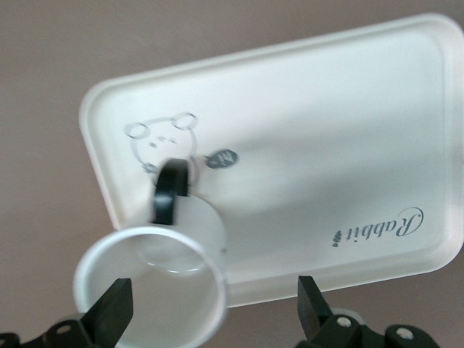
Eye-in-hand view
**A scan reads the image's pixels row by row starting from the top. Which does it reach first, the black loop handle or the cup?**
the black loop handle

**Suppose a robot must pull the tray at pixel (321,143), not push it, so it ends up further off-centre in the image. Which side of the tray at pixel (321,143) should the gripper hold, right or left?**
right

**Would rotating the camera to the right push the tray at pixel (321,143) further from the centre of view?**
no

